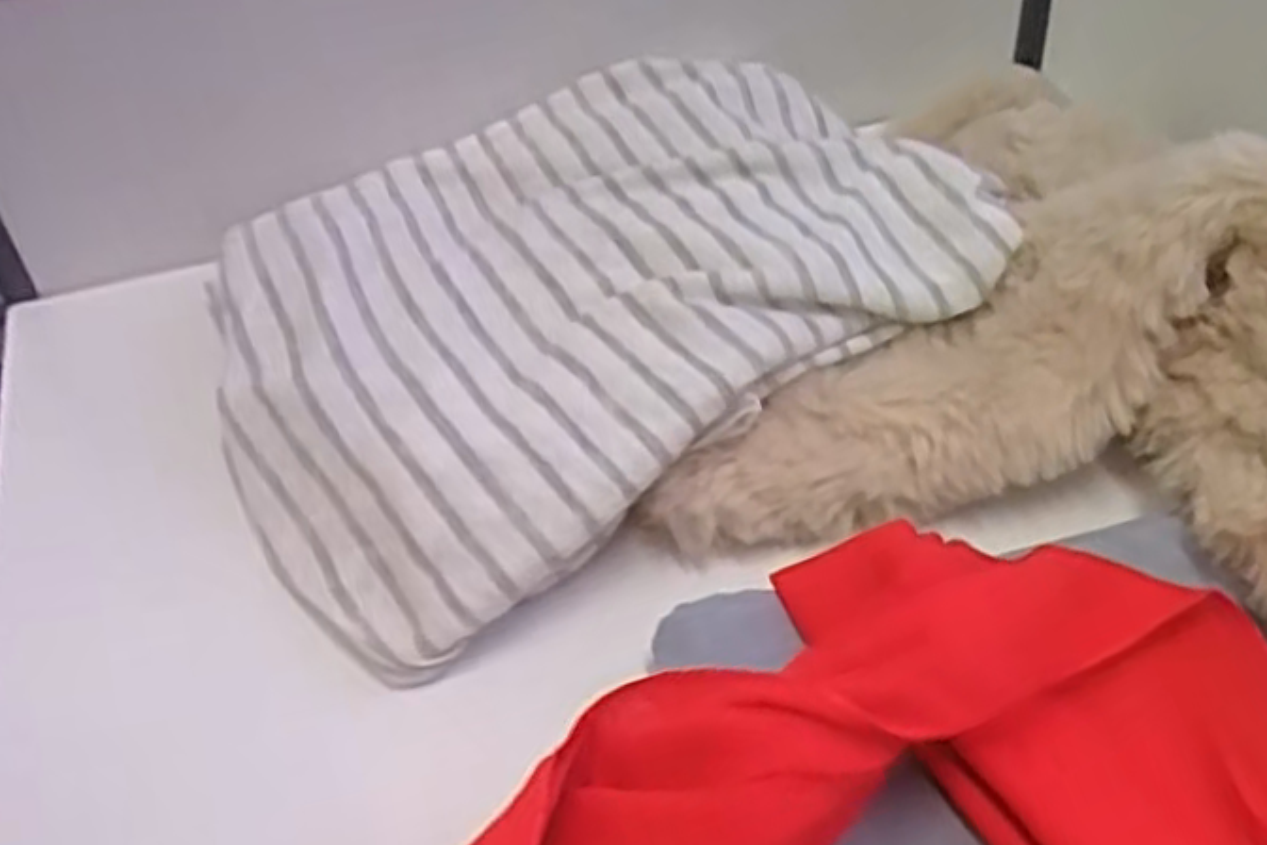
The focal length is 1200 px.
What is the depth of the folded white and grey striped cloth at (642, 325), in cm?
45.1
